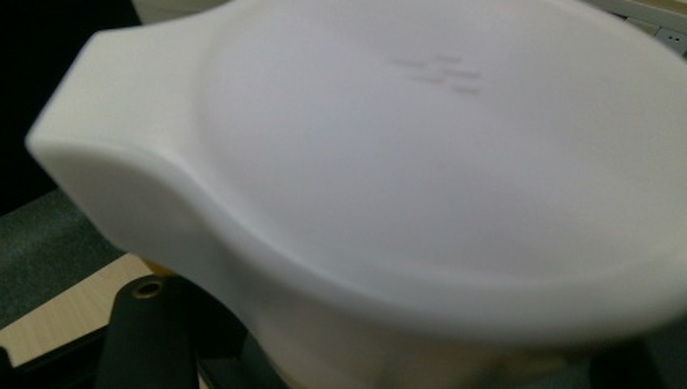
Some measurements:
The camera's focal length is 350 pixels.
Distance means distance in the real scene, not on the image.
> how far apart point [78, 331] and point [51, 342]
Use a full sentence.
The 3D distance between point [78, 331] and point [51, 342] comes to 3.0 centimetres.
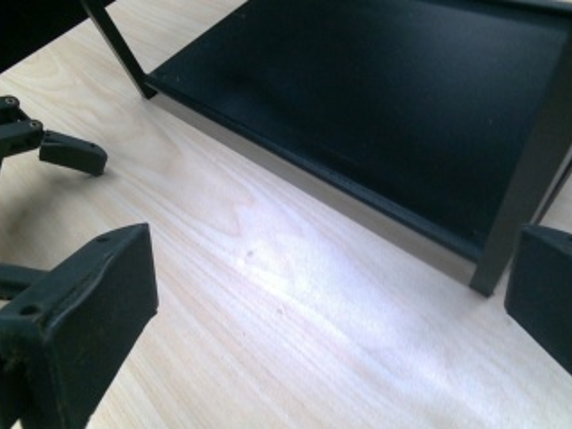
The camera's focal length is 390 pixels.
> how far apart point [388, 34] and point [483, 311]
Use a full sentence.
The 3D distance between point [388, 34] and point [483, 311] comes to 20.6 centimetres.
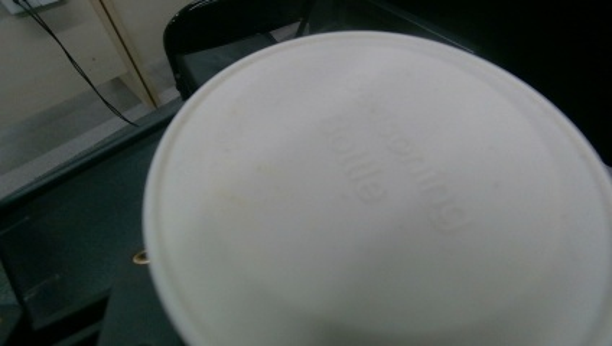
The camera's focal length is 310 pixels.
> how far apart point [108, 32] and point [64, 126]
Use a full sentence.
The 3D distance between point [108, 32] and point [64, 126] comes to 53.8 centimetres.
